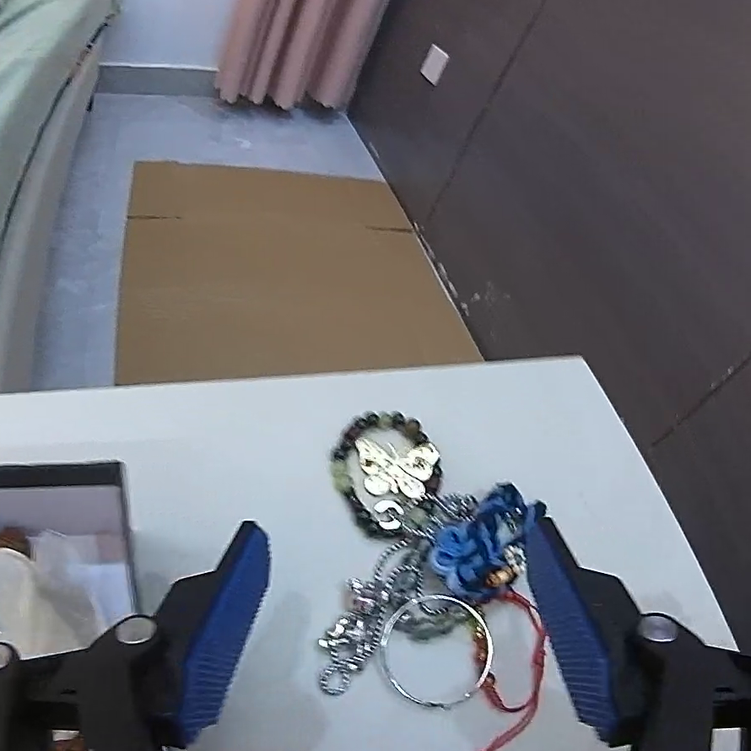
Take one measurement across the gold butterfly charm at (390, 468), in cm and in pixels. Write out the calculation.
Actual size ≈ 3.7 cm
Endpoints: (360, 466), (433, 473)
Size in the image = √((433 - 360)² + (473 - 466)²) = 73 px
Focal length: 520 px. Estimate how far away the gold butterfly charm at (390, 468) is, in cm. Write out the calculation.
Distance from the camera = focal length · actual size / size in the image = 520 · 3.7 / 73 = 26.4 cm
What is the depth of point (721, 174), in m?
0.57
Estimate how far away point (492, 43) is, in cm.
93.7
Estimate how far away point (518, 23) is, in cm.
85.9
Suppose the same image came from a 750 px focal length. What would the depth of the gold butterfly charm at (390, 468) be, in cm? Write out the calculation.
Distance from the camera = focal length · actual size / size in the image = 750 · 3.7 / 73 = 38.0 cm
